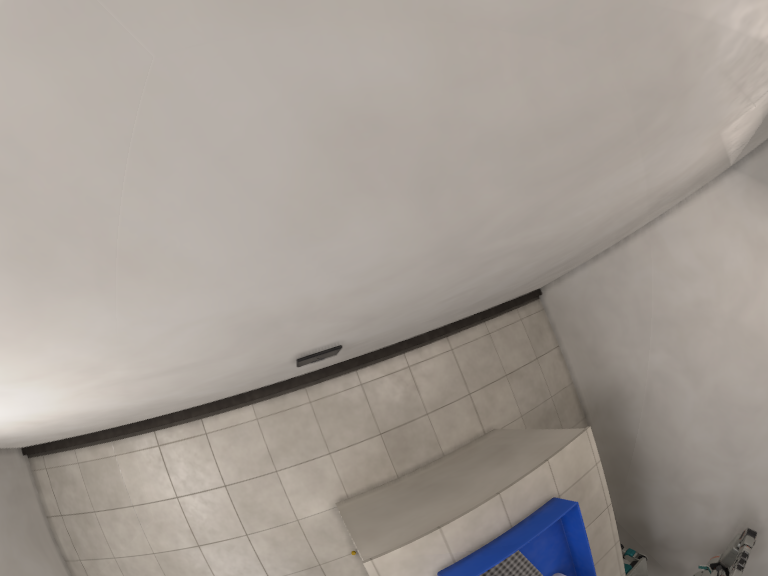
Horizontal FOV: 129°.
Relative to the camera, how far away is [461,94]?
0.692ft

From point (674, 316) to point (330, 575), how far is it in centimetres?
233.4

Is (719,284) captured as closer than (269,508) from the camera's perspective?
Yes

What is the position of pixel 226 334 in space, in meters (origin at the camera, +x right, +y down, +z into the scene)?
(-0.273, 0.081, 0.546)

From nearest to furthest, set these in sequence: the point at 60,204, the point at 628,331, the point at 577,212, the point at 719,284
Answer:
the point at 60,204 → the point at 577,212 → the point at 719,284 → the point at 628,331

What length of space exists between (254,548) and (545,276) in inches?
84.28

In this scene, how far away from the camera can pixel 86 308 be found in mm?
264

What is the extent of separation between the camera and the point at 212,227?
0.253 meters

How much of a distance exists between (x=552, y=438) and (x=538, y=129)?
1.461 m

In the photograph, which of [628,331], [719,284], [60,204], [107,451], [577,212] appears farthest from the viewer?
[628,331]

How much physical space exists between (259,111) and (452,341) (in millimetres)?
1998

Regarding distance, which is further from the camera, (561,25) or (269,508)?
(269,508)

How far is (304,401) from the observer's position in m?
1.718

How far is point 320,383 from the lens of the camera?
69.84 inches

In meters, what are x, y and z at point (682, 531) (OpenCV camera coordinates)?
(2.035, 1.660, 1.244)

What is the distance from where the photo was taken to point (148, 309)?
1.095ft

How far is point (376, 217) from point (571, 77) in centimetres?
23.7

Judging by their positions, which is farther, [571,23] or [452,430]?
[452,430]

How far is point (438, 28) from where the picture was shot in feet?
0.491

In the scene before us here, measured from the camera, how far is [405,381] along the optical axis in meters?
1.896

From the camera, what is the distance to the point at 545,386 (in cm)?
211.5

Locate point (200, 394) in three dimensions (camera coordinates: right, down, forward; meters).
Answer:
(-0.711, 0.412, 1.147)

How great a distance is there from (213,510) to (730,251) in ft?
9.399
